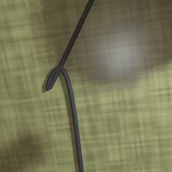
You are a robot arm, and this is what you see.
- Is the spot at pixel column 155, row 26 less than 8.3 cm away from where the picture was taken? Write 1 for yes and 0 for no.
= 0
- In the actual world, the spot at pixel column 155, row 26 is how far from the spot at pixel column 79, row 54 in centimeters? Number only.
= 6.7
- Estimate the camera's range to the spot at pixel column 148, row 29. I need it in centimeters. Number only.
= 15.6
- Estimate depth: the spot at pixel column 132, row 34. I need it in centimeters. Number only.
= 15.9
